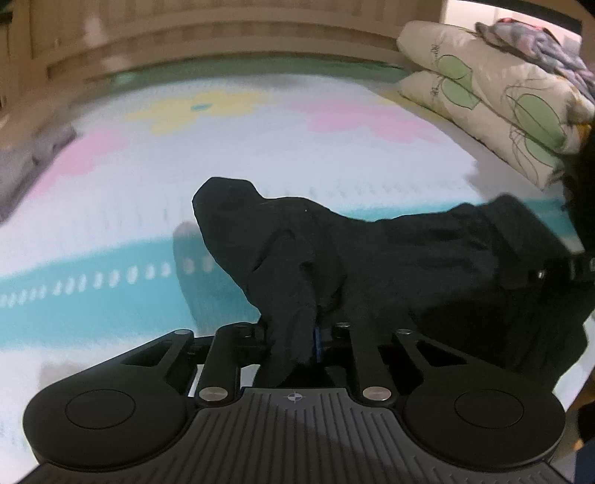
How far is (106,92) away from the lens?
0.728 m

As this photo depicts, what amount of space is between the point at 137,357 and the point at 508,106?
0.674 metres

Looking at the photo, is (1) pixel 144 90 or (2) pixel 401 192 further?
(1) pixel 144 90

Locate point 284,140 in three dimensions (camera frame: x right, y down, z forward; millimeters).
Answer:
(-18, -176, 421)

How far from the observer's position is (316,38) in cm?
95.6

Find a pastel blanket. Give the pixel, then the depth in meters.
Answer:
(260,156), 0.376 meters

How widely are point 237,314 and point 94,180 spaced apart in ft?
1.054

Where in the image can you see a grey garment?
(26, 159)

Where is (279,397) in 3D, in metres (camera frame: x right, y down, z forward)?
(-0.004, 0.036, 0.062)

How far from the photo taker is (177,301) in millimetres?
205

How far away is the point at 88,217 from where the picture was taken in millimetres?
270

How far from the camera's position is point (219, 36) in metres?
0.870

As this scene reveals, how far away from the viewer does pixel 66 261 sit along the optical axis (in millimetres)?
219

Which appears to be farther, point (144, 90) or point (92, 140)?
point (144, 90)

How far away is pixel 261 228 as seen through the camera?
0.553 feet

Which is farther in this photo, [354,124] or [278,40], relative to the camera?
[278,40]

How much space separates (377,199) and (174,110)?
49.5cm

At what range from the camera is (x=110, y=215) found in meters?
0.274

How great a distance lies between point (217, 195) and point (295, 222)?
0.058 metres
